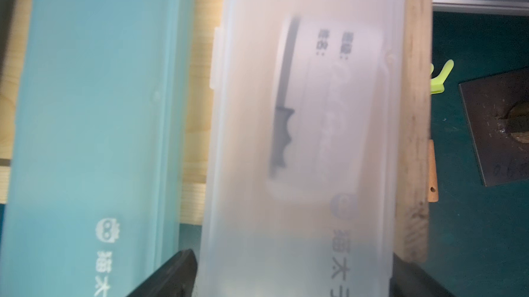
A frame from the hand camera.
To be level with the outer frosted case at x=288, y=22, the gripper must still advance 3.5 centimeters.
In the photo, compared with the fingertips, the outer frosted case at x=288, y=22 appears higher.
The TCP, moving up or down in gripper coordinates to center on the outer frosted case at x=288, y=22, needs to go 9.6 centimeters up.
